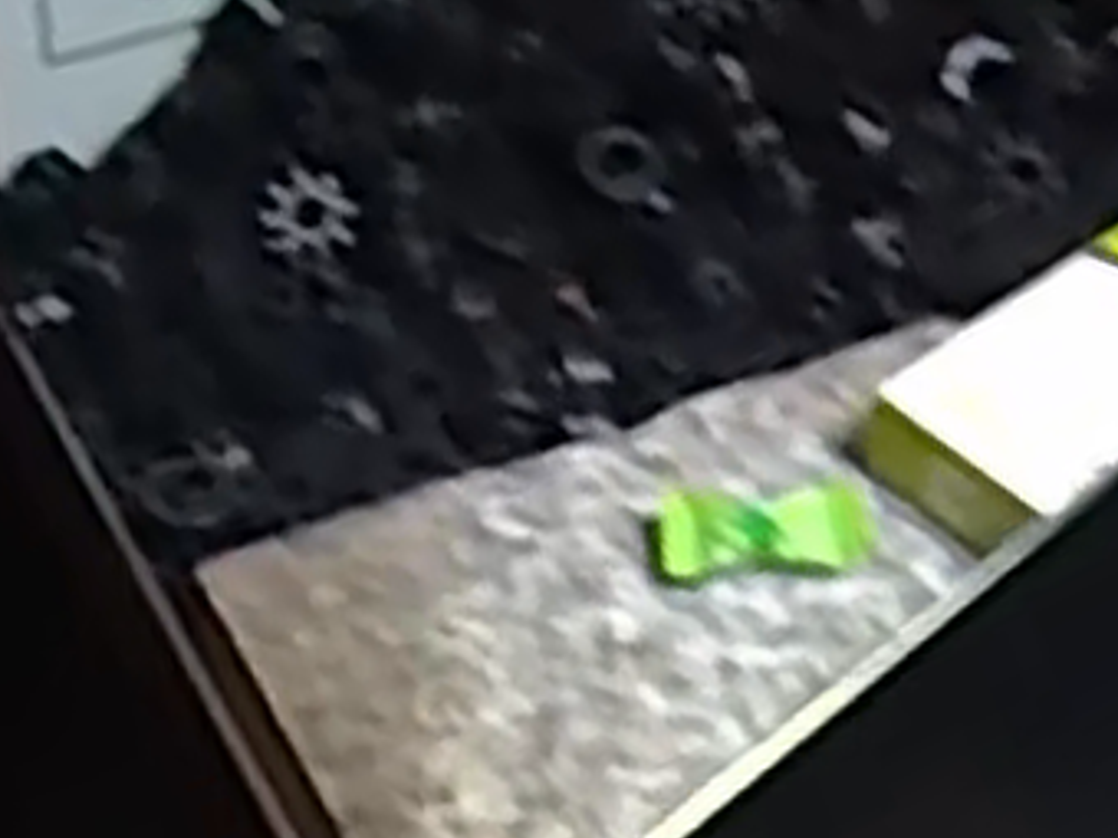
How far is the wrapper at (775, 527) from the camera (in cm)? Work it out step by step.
Edges: (645, 543), (879, 527)
Actual size ≈ 4.2 cm
Size in the image = √((879 − 645)² + (543 − 527)²) = 235 px
Focal length ≈ 2530 px
Depth = focal length × actual size / size in the image = 2530 × 4.2 / 235 = 45.2 cm
